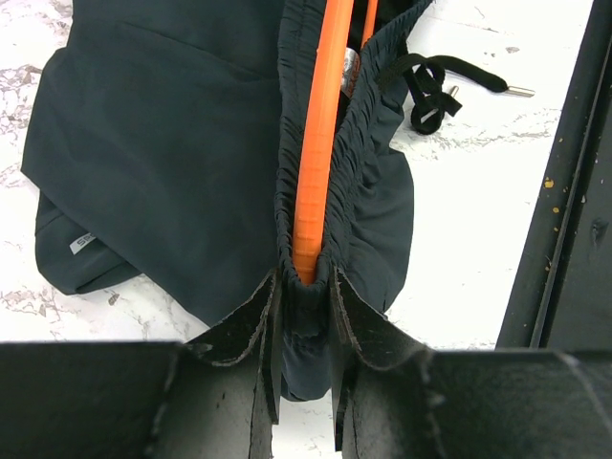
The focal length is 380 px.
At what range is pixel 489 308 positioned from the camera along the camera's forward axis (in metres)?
0.26

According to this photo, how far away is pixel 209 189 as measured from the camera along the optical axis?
0.26m

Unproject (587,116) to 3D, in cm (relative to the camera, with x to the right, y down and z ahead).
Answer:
(20.7, -8.6, 27.8)

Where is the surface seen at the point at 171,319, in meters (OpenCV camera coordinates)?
(-0.107, 0.068, 0.285)

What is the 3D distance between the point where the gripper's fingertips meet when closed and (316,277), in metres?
0.02

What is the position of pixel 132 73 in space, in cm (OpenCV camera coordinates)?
(-13.2, -11.6, 27.4)

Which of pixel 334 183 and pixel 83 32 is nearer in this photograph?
pixel 334 183

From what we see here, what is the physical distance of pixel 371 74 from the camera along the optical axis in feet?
0.67

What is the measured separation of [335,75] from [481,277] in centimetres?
19.5

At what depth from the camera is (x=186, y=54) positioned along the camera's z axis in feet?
0.90

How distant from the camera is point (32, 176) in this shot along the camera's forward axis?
293mm

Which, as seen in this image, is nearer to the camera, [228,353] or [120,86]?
[228,353]

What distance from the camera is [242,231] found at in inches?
10.15

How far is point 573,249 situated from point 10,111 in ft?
1.55

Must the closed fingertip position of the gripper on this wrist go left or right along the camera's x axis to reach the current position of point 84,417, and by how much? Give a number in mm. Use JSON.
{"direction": "left", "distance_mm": 17}

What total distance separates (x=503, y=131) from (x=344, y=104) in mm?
152

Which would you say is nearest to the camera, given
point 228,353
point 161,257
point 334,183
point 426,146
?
point 228,353

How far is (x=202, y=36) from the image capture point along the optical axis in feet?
0.92

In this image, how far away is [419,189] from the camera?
0.918 feet

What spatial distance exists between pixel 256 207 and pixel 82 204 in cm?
13.6

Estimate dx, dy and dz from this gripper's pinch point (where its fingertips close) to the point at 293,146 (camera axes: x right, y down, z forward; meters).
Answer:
(-0.006, -0.055, 0.014)

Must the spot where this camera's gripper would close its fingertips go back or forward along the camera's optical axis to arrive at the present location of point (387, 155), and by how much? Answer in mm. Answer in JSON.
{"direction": "forward", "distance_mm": 99}

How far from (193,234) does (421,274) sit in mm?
165

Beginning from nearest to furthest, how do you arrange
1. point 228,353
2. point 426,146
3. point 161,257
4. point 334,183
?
point 228,353
point 334,183
point 161,257
point 426,146

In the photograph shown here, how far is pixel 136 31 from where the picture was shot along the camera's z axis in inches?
10.66

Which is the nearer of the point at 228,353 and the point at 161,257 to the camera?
the point at 228,353
